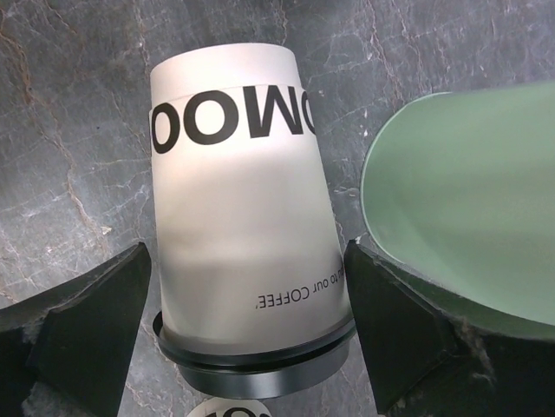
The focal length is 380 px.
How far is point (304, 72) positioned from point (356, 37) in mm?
34

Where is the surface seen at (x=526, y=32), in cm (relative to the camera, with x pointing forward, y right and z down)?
(23.2, 14.7, -10.4)

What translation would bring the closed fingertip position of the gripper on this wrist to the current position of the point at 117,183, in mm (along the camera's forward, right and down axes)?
(33, -68, -30)

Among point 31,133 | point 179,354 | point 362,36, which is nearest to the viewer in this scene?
point 179,354

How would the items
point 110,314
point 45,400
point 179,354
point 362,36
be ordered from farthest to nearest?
point 362,36
point 179,354
point 110,314
point 45,400

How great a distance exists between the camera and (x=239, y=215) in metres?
0.123

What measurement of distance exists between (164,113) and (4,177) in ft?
0.315

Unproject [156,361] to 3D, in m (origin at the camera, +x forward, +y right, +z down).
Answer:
(0.206, -0.069, 0.087)

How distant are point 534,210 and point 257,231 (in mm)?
86

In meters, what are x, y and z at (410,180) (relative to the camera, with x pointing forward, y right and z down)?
(0.182, 0.063, -0.013)

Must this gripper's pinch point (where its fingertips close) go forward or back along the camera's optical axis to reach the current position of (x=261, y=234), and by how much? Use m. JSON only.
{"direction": "back", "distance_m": 0.025}

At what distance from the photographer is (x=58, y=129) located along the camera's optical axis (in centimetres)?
16.9

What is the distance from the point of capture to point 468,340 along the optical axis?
0.069 m

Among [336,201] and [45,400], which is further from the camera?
[336,201]

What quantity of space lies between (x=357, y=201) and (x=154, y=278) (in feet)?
0.402

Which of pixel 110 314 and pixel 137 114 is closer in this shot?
pixel 110 314

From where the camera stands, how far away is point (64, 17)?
0.529ft

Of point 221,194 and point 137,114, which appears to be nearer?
point 221,194

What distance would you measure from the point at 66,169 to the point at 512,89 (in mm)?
205

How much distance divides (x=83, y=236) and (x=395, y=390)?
0.512 ft

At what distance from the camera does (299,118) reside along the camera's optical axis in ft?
0.457

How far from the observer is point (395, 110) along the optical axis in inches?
8.56

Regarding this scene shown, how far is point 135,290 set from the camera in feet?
0.419

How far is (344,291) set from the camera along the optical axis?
14.5 cm

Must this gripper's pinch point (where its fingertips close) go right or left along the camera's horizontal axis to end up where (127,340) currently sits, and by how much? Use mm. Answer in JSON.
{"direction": "left", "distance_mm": 37}

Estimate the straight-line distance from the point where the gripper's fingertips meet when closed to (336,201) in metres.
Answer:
0.086

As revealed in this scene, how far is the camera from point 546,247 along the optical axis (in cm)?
11.7
